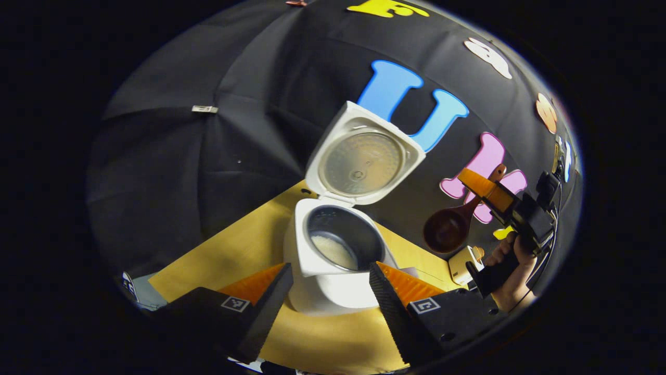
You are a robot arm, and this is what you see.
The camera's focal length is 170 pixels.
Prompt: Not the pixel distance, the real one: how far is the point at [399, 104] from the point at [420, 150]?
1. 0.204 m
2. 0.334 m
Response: 1

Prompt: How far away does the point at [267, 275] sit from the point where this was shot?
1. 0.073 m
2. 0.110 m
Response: 2

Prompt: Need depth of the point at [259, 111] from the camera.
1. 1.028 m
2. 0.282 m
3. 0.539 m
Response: 3

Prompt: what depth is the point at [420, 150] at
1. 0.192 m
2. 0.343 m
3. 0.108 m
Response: 2

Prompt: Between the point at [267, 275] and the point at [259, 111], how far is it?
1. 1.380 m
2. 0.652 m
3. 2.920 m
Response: 2

